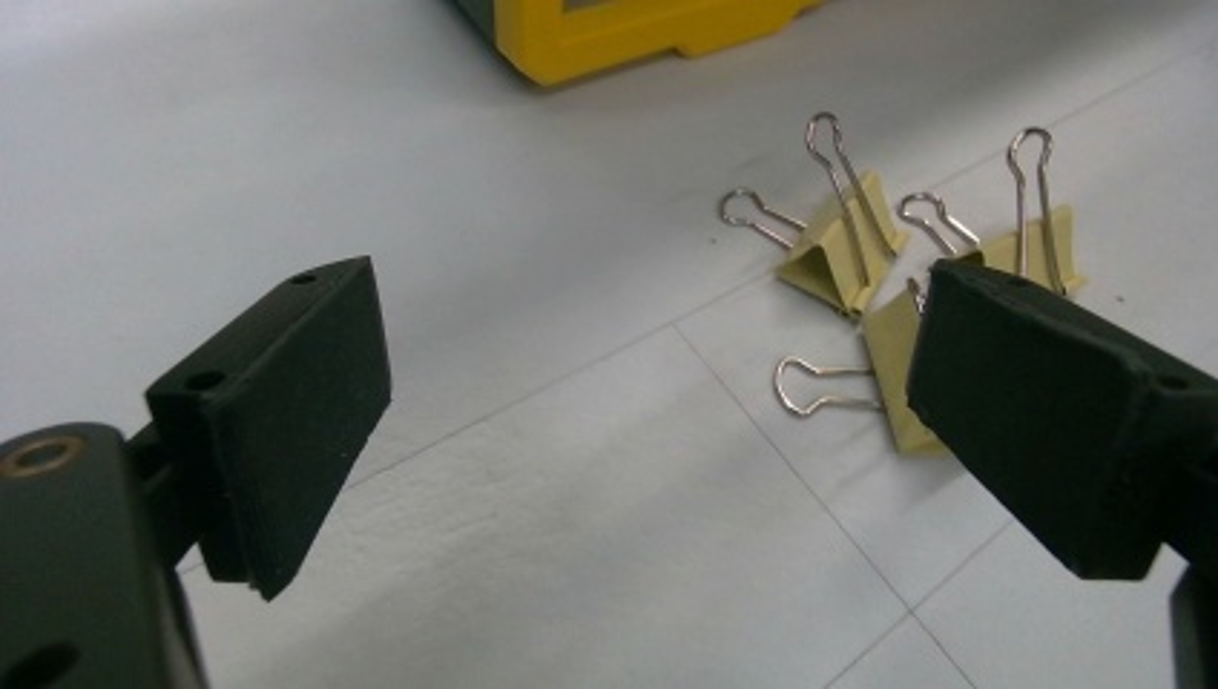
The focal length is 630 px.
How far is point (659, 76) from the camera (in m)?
0.241
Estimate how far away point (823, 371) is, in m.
0.173
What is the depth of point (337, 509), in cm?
14.1
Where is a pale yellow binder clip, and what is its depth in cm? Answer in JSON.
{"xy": [840, 256], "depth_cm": 17.9}
